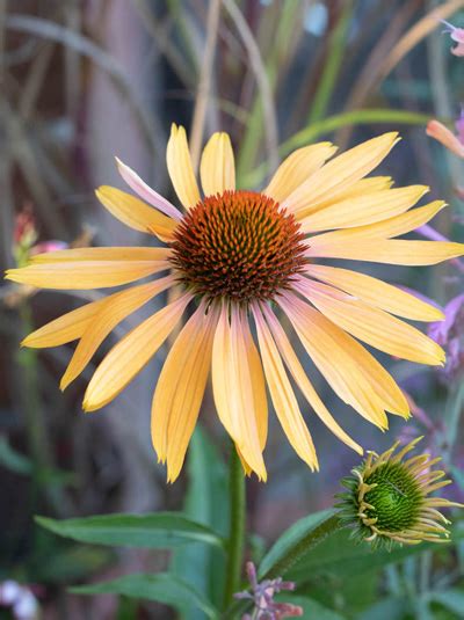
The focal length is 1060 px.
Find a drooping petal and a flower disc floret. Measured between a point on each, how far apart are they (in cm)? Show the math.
Drooping petal: pixel (182, 389), depth ≈ 24.0 cm
Flower disc floret: pixel (238, 247), depth ≈ 27.1 cm
Offset in the image plane ≈ 3.7 cm
Depth offset = 27.1 − 24.0 = 3.1 cm
Distance = √(offset in the image plane² + depth offset²) = √(3.7² + 3.1²) = 4.8 cm
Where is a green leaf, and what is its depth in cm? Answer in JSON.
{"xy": [133, 529], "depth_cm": 27.2}
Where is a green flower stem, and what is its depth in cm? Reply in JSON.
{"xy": [236, 526], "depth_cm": 26.0}
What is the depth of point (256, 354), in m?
0.249
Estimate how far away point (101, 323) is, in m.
0.243
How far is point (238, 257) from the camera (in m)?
0.268
